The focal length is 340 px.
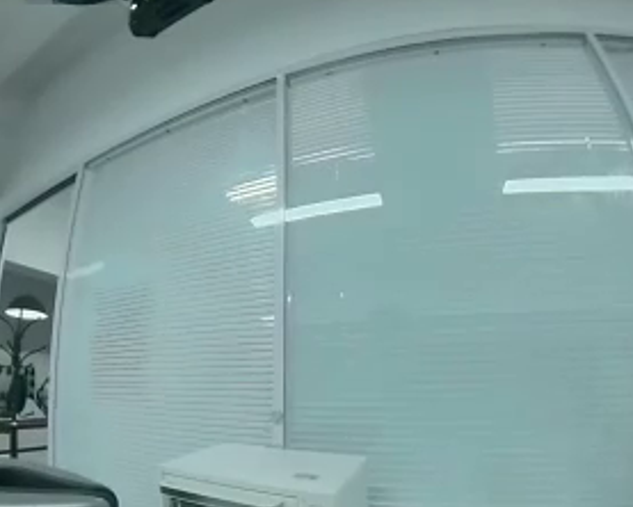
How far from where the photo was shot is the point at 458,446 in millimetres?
695

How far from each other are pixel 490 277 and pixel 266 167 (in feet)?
2.472

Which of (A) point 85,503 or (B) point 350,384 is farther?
(B) point 350,384

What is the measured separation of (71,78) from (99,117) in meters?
0.791

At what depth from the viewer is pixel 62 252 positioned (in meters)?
1.428

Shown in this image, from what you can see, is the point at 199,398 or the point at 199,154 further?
the point at 199,154

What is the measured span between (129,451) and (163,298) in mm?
564

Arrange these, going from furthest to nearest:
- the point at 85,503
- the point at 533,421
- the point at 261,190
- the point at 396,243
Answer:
the point at 261,190 > the point at 396,243 > the point at 533,421 > the point at 85,503

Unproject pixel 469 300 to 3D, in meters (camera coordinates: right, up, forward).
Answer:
(0.374, -0.099, 0.821)

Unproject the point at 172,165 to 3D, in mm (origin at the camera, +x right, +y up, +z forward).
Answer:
(-555, 370, 1350)

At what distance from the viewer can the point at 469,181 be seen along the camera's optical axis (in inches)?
36.96

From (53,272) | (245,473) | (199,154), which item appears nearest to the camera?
(245,473)

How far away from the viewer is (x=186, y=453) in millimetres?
884

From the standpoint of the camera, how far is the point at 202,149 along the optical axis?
1.318m

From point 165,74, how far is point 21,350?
1858 mm

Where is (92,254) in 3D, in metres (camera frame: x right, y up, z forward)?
(-0.958, 0.046, 1.352)

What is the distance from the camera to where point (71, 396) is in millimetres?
1130

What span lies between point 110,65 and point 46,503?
2.455 meters

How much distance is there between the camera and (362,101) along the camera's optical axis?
45.23 inches

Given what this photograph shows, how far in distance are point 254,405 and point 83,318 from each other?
90.1cm

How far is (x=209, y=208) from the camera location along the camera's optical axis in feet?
3.912

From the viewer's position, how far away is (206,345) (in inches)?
39.34
